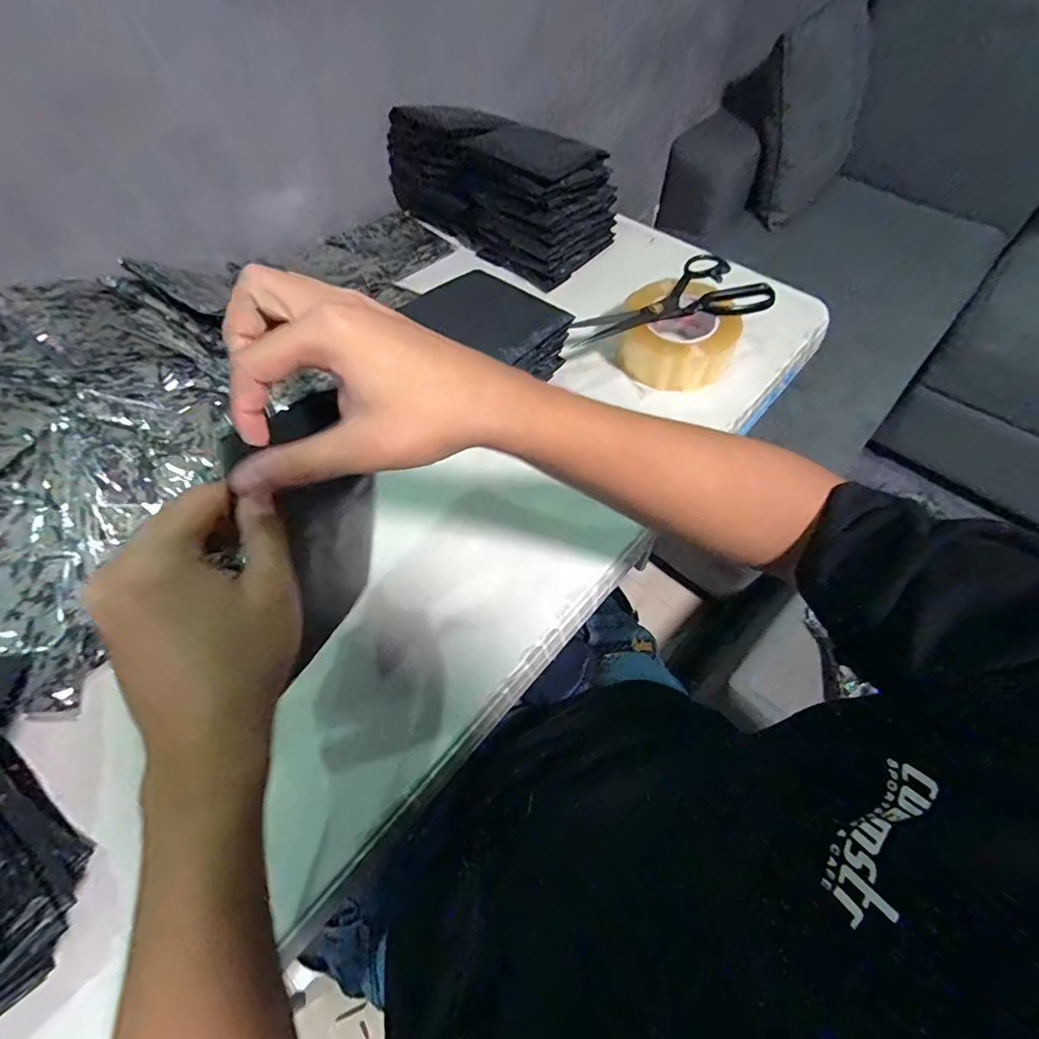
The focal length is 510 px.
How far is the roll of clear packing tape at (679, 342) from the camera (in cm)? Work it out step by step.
Edges: (617, 337), (740, 337)
Physical span across the line of sight ≈ 14.0 cm
Apparent span = 740 − 617 = 123 px
Depth = focal length × physical span / apparent span = 510 × 14.0 / 123 = 58.0 cm
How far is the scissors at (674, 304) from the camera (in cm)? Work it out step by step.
Edges: (569, 326), (770, 285)
Physical span across the line of sight ≈ 23.4 cm
Apparent span = √((770 − 569)² + (326 − 285)²) = 205 px
Depth = focal length × physical span / apparent span = 510 × 23.4 / 205 = 58.2 cm
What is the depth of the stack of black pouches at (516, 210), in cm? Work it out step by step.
Edges: (388, 161), (613, 232)
Physical span across the line of sight ≈ 32.0 cm
Apparent span = √((613 − 388)² + (232 − 161)²) = 236 px
Depth = focal length × physical span / apparent span = 510 × 32.0 / 236 = 69.2 cm
